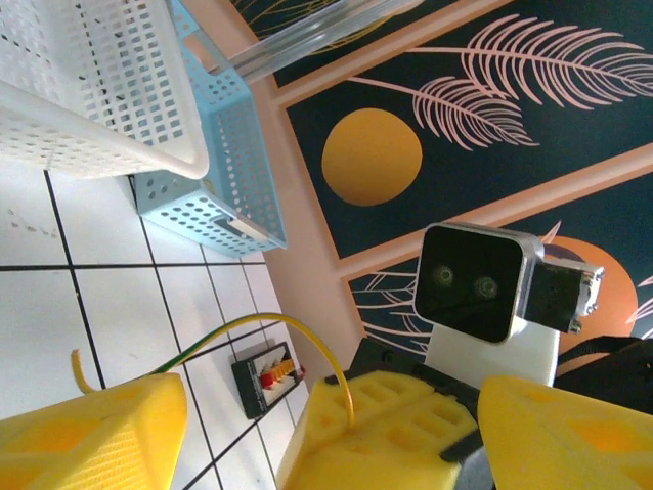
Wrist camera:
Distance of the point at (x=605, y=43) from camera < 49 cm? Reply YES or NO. NO.
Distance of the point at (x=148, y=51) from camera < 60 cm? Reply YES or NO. YES.
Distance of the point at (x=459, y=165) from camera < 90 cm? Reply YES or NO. YES.
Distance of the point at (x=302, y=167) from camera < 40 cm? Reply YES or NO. NO.
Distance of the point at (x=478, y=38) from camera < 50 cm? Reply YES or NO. NO.
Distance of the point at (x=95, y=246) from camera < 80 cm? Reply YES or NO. YES.
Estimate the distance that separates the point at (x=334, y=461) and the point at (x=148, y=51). 39.6 cm.
